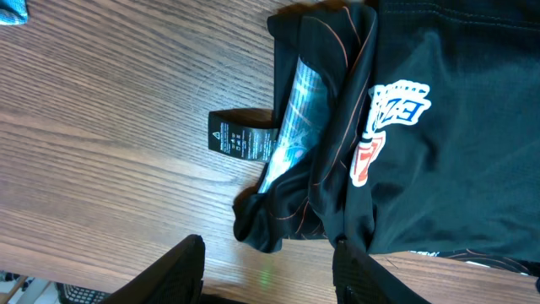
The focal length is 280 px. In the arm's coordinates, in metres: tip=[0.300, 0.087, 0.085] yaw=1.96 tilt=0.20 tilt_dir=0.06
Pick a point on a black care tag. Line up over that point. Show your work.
Black care tag: pixel (246, 143)
Going straight down, the gripper lands at: (279, 121)
Error right in the image ≈ -0.020 m
Error up in the image ≈ -0.018 m
Image right, in the arm's axes = (cos(yaw), sin(yaw)) = (cos(1.96), sin(1.96)) = (-0.379, 0.925)
Image up, in the arm's axes = (-sin(yaw), cos(yaw)) = (-0.925, -0.379)
Move = error right · image right + error up · image up = -0.020 · (-0.379, 0.925) + (-0.018) · (-0.925, -0.379) = (0.024, -0.012) m
Goal = tip + move = (0.300, 0.087) + (0.024, -0.012) = (0.324, 0.075) m
Distance to move = √(0.024² + (-0.012)²) = 0.027 m
Lined up before moving (within 0.02 m)? 0.027 ≥ 0.02, so no
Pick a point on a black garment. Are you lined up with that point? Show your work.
Black garment: pixel (447, 197)
Going straight down, the gripper lands at: (279, 121)
Error right in the image ≈ 0.114 m
Error up in the image ≈ -0.047 m
Image right, in the arm's axes = (cos(yaw), sin(yaw)) = (cos(1.96), sin(1.96)) = (-0.379, 0.925)
Image up, in the arm's axes = (-sin(yaw), cos(yaw)) = (-0.925, -0.379)
Move = error right · image right + error up · image up = 0.114 · (-0.379, 0.925) + (-0.047) · (-0.925, -0.379) = (0.000, 0.123) m
Goal = tip + move = (0.300, 0.087) + (0.000, 0.123) = (0.300, 0.210) m
Distance to move = √(0.000² + 0.123²) = 0.123 m
Lined up (within 0.02 m)? 0.123 ≥ 0.02, so no
